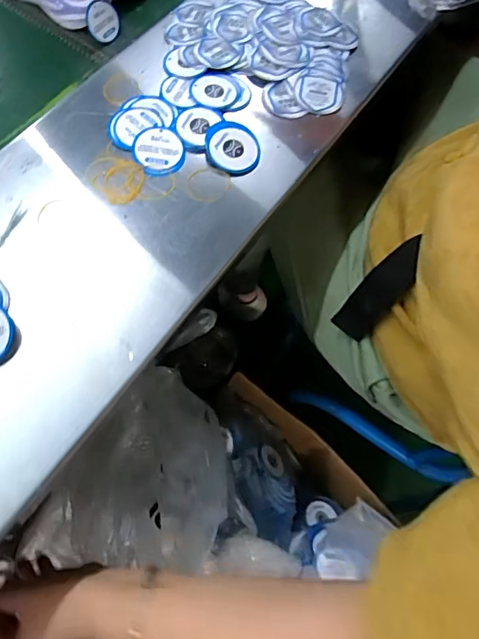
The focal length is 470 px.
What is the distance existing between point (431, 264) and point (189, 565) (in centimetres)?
45.5

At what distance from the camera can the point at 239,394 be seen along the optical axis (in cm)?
81.7

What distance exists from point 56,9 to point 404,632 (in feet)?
1.963

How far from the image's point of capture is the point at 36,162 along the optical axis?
15.31 inches

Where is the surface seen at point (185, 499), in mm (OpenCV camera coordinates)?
(-79, 200, 619)

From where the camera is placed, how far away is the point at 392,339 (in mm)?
497

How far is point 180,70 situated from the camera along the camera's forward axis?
439 mm

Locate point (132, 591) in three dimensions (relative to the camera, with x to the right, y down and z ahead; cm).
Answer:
(-9.3, 19.9, 40.6)

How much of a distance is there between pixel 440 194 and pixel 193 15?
0.339 m

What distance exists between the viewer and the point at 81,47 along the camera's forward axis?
0.465m

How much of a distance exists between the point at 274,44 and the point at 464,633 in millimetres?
456

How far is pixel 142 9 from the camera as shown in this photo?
1.636 ft

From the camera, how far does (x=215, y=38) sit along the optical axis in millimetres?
453

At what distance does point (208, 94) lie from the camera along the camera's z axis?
0.433 m

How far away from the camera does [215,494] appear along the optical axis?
0.615 m

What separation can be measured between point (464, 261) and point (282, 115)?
0.765ft

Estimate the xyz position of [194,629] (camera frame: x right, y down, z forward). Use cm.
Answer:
(-4.2, 20.0, 37.8)
